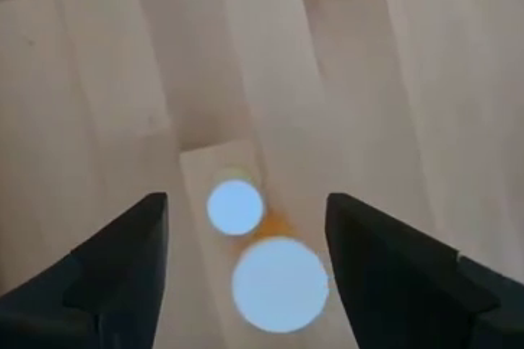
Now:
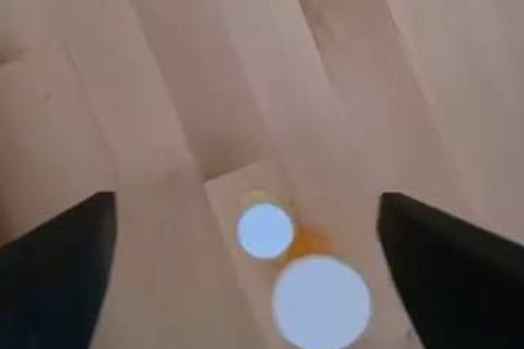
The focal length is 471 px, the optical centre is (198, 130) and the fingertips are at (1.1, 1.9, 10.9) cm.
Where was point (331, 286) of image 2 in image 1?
[292, 268]
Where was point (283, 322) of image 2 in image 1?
[240, 299]
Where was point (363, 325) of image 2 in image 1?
[320, 306]
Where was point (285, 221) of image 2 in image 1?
[255, 200]
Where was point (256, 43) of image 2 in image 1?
[250, 21]
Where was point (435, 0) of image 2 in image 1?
[432, 2]
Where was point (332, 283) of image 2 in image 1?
[293, 265]
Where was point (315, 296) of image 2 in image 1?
[276, 275]
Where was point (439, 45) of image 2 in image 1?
[429, 47]
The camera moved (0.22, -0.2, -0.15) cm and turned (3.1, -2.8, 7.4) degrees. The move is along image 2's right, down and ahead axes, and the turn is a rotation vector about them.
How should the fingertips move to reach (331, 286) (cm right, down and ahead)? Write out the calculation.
Match in image 1: (292, 268)
Lens distortion: small
Without the rotation = (292, 268) rotated by (-3.1, 2.8, -7.4) degrees = (337, 283)
Disparity in x = 337 - 331 = 6 px, too small to triangulate
Estimated depth: about 21.8 cm
Right of the camera = (x - centre x) * depth / focal length = (331 - 198) * 21.8 / 471 = 6.2 cm
Down from the camera = (y - centre y) * depth / focal length = (286 - 130) * 21.8 / 471 = 7.2 cm
Offset = (right, down, depth) - fingertips = (6.2, 7.2, 21.8) - (1.1, 1.9, 10.9) = (5.1, 5.3, 10.9) cm
Between the fingers? no
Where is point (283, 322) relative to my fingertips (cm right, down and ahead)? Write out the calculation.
Match in image 1: (240, 299)
Lens distortion: small
Without the rotation = (240, 299) rotated by (-3.1, 2.8, -7.4) degrees = (288, 321)
Disparity in x = 288 - 283 = 5 px, too small to triangulate
Estimated depth: about 22.1 cm
Right of the camera = (x - centre x) * depth / focal length = (283 - 198) * 22.1 / 471 = 4.0 cm
Down from the camera = (y - centre y) * depth / focal length = (322 - 130) * 22.1 / 471 = 9.0 cm
Offset = (right, down, depth) - fingertips = (4.0, 9.0, 22.1) - (1.1, 1.9, 10.9) = (2.9, 7.1, 11.2) cm
Between the fingers? no
